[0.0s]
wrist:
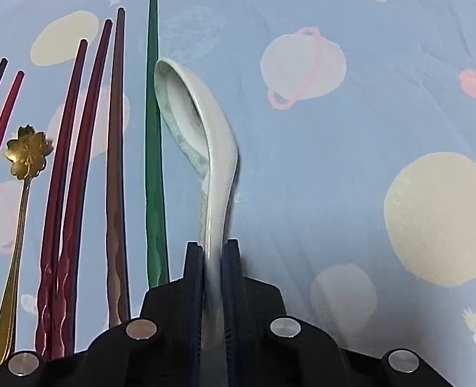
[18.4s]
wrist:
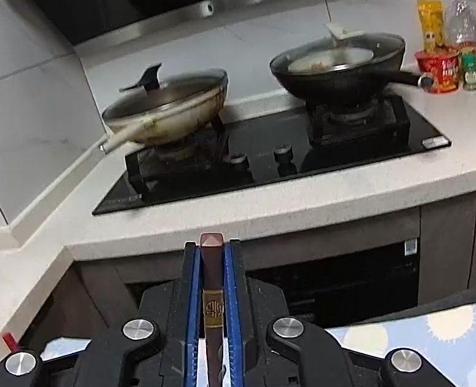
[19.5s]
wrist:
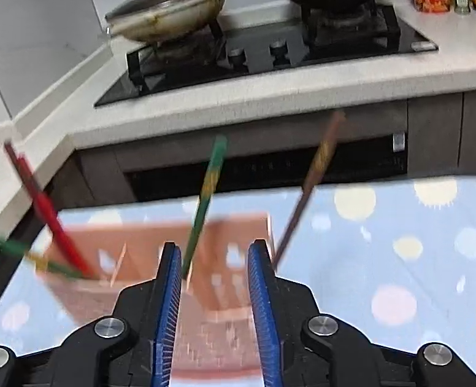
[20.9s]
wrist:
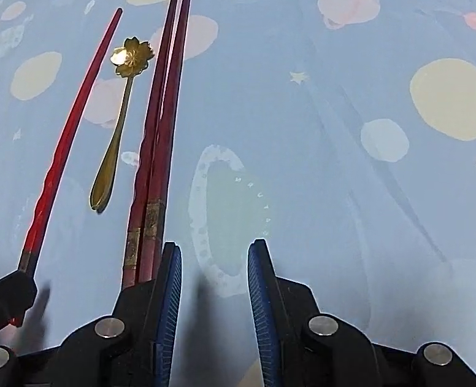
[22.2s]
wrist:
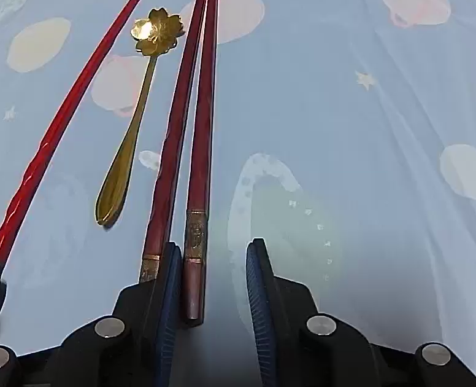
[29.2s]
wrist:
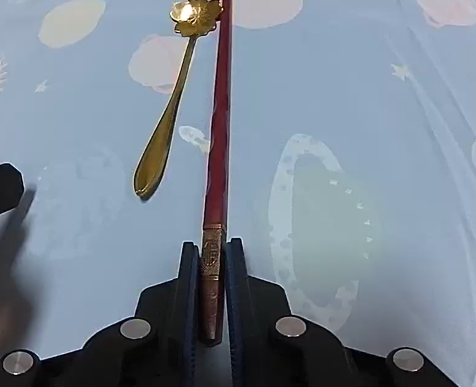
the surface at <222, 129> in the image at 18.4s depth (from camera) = 1.011 m.
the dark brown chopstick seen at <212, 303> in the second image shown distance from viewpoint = 0.117 m.
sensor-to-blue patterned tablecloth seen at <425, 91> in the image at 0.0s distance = 0.156 m.
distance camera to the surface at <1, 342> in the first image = 0.136 m.
